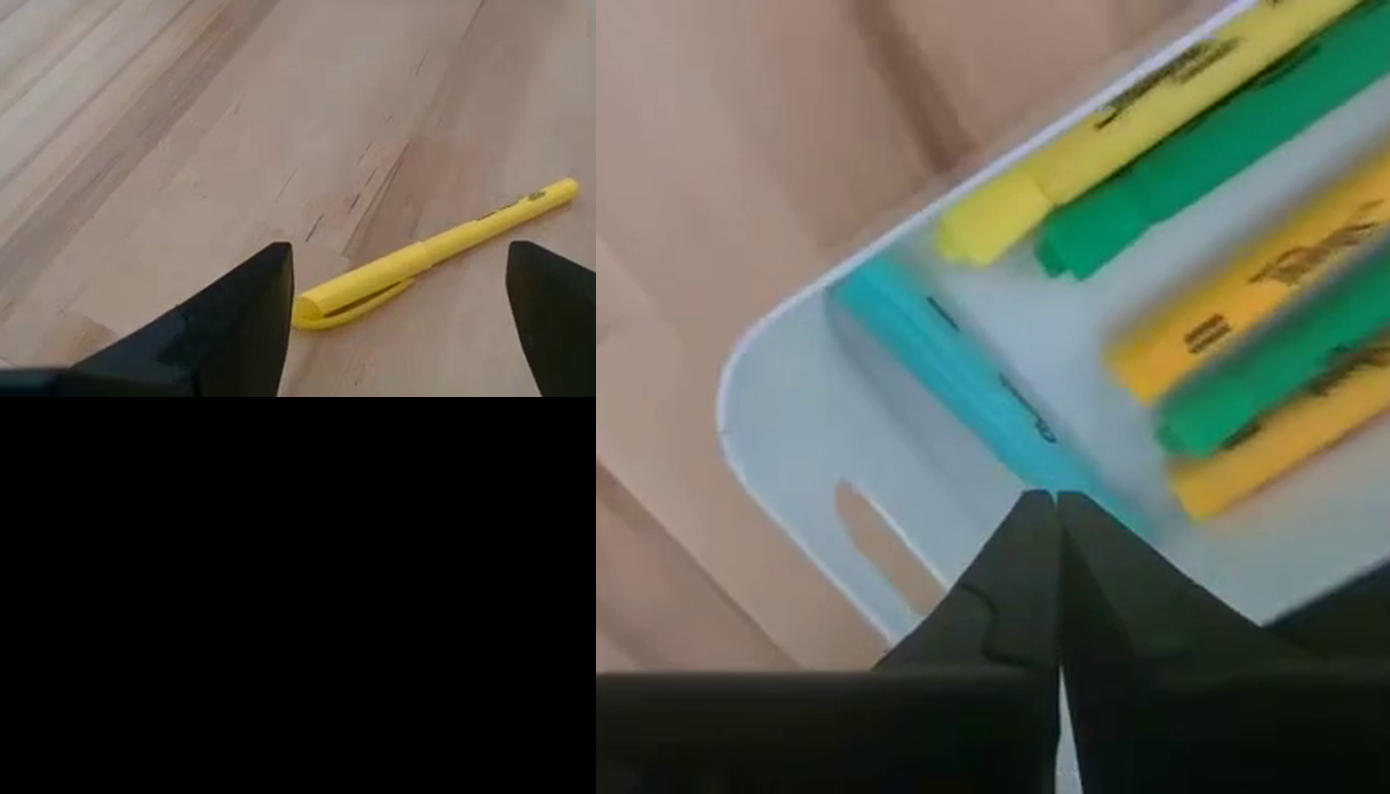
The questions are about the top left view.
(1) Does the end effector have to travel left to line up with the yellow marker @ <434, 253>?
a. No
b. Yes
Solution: a. No
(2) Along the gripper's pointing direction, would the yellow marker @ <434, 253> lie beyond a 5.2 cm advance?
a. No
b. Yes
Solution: b. Yes
